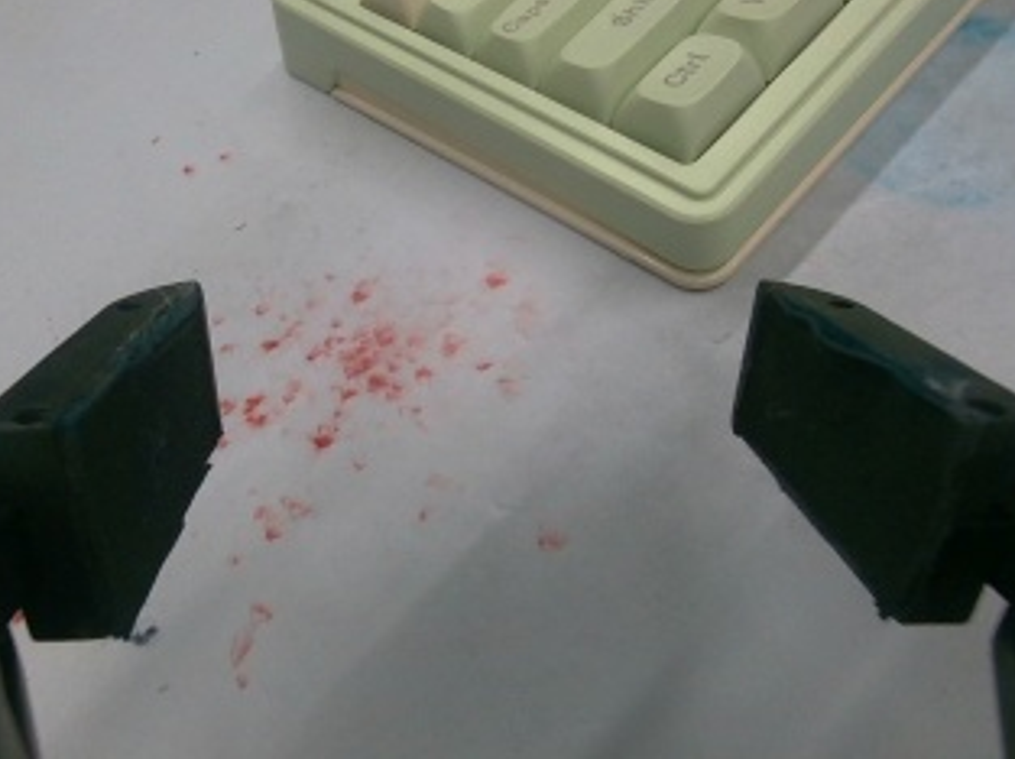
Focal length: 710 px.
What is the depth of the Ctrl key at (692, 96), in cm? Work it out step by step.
Actual span ≈ 2.2 cm
Endpoints: (646, 143), (740, 49)
Span in the image = √((740 - 646)² + (143 - 49)²) = 133 px
Depth = focal length × actual span / span in the image = 710 × 2.2 / 133 = 11.7 cm
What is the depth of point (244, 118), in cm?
21.1
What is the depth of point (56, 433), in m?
0.067
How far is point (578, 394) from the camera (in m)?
0.135
